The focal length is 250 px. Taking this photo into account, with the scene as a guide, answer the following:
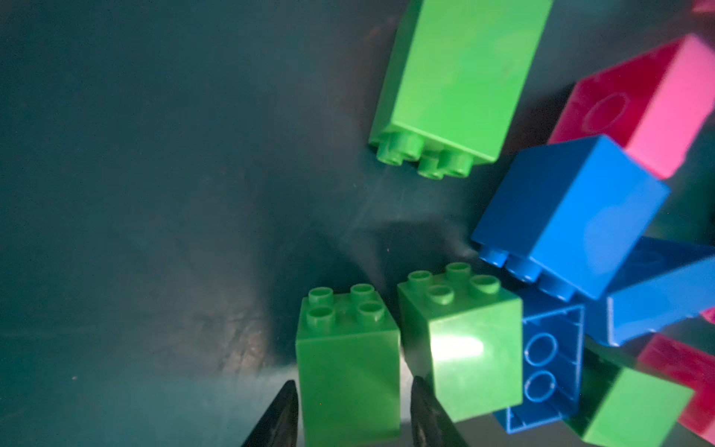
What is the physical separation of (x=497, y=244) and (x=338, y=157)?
0.212 ft

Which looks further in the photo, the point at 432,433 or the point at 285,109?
the point at 285,109

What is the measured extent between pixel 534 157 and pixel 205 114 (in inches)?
4.58

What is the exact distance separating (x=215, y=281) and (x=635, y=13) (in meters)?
0.187

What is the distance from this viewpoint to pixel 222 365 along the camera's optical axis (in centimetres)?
10.4

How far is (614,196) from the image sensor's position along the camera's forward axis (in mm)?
77

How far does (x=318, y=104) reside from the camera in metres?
0.088

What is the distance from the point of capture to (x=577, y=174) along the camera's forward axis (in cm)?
7.5

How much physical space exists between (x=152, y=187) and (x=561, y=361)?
0.163 m

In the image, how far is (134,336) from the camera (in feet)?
0.319

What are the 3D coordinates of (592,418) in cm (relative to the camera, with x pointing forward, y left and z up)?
(9.5, -9.1, -6.4)

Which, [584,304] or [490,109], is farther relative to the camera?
[584,304]

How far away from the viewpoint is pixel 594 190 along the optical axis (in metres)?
0.076

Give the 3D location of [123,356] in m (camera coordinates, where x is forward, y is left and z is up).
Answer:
(0.098, 0.091, -0.044)

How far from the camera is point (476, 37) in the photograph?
6.1 centimetres

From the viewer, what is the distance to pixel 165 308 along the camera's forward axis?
0.316ft

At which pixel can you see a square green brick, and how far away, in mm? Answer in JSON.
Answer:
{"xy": [348, 340], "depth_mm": 73}

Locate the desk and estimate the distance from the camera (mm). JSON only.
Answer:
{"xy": [135, 194], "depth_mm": 87}
